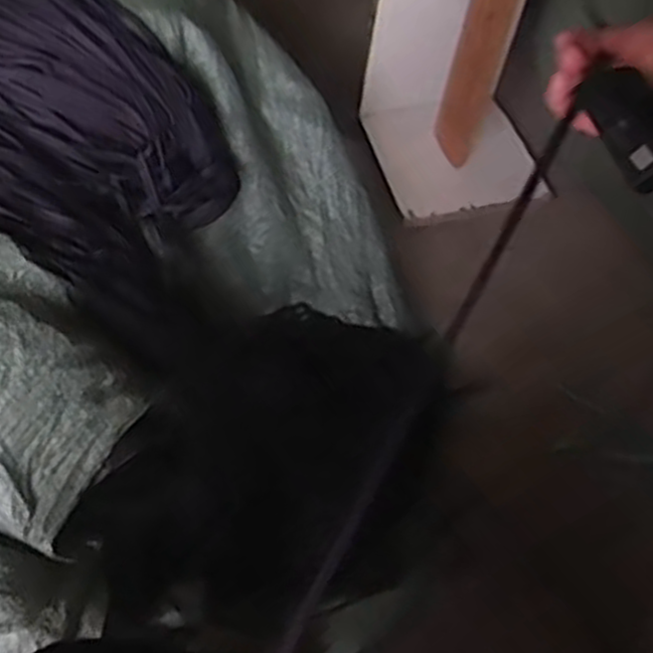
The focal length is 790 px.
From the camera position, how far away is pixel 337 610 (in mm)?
809

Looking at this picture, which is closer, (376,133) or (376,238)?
(376,238)

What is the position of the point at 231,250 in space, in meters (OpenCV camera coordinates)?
(-0.115, -0.093, 0.933)

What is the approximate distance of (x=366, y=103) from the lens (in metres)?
1.187

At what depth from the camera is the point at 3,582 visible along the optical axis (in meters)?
0.577

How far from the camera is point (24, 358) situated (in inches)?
22.94

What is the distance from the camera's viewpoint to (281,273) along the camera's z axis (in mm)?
942

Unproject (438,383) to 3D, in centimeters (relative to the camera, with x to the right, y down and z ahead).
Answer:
(11.9, 6.0, 94.5)

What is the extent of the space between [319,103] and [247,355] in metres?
0.321

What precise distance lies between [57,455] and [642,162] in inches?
17.33

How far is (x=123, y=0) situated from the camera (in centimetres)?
74.5

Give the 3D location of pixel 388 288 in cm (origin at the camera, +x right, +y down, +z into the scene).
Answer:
(7.0, -5.0, 98.9)

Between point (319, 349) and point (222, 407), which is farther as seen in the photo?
point (319, 349)

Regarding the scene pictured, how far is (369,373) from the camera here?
924 mm

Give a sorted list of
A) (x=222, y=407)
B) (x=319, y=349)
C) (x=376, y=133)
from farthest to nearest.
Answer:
(x=376, y=133) → (x=319, y=349) → (x=222, y=407)

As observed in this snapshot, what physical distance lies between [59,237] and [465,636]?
1.793ft

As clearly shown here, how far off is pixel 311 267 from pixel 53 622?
50.6 cm

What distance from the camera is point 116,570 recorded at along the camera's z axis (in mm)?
722

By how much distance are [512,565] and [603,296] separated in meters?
0.365

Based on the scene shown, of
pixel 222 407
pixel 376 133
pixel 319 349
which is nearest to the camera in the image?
pixel 222 407

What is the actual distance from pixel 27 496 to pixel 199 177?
1.137 feet

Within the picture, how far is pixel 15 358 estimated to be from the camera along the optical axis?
579mm
